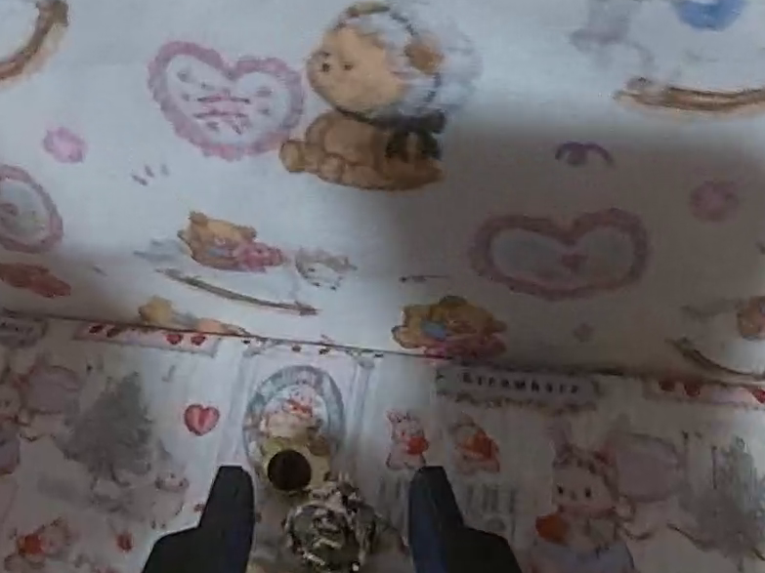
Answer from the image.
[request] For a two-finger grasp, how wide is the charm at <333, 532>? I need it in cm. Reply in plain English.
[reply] Roughly 2.1 cm.
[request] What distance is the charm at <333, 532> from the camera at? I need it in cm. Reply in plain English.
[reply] Somewhere near 13.8 cm.
